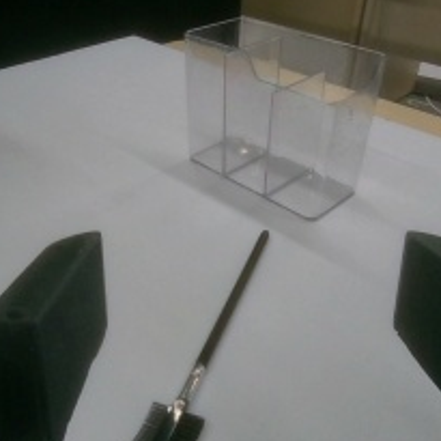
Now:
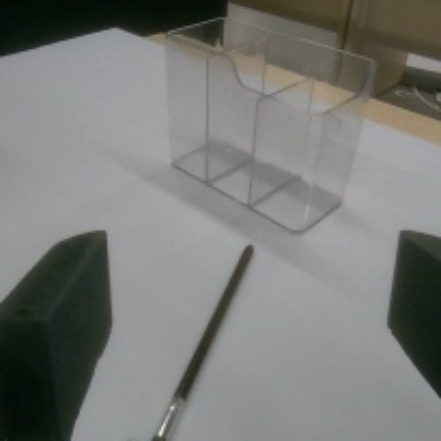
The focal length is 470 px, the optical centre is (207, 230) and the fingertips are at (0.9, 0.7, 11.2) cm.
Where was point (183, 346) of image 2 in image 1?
[203, 321]
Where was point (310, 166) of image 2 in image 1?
[323, 158]
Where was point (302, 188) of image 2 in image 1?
[315, 179]
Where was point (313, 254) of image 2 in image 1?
[326, 240]
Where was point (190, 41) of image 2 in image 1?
[208, 42]
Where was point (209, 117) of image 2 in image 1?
[226, 114]
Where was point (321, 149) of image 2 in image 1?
[333, 140]
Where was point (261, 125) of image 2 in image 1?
[276, 119]
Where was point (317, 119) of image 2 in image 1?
[329, 108]
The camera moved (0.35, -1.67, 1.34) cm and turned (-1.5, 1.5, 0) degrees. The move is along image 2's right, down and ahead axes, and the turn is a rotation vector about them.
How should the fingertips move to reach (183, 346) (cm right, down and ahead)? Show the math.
Match in image 1: (203, 321)
Lens distortion: small
Corrected for the turn = (203, 321) rotated by (1.5, -1.5, 0) degrees = (191, 308)
Shift in y = 308 − 346 = -38 px
Pixels from centre = 308 − 230 = 78 px
Depth = (focal length × move down − pixels from centre × move ahead) / shift = (470 × (-1.67) − 78 × 1.34) / (-38) = (-784.9 − 104.52) / (-38) = -889.42 / (-38) = 23.4 cm
Right of the camera = (x − centre x) × depth / focal length = (183 − 207) × 23.4 / 470 = -1.2 cm
Down from the camera = (y − centre y) × depth / focal length = (346 − 230) × 23.4 / 470 = 5.8 cm
Offset = (right, down, depth) − fingertips = (-1.2, 5.8, 23.4) − (0.9, 0.7, 11.2) = (-2.1, 5.1, 12.2) cm
Between the fingers? no
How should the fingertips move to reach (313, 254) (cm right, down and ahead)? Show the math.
Match in image 1: (326, 240)
Lens distortion: small
Corrected for the turn = (326, 240) rotated by (1.5, -1.5, 0) degrees = (313, 228)
Shift in y = 228 − 254 = -26 px
Pixels from centre = 228 − 230 = -2 px
Depth = (focal length × move down − pixels from centre × move ahead) / shift = (470 × (-1.67) − (-2) × 1.34) / (-26) = (-784.9 − (-2.68)) / (-26) = -782.22 / (-26) = 30.1 cm
Right of the camera = (x − centre x) × depth / focal length = (313 − 207) × 30.1 / 470 = 6.8 cm
Down from the camera = (y − centre y) × depth / focal length = (254 − 230) × 30.1 / 470 = 1.5 cm
Offset = (right, down, depth) − fingertips = (6.8, 1.5, 30.1) − (0.9, 0.7, 11.2) = (5.9, 0.8, 18.9) cm
Between the fingers? no
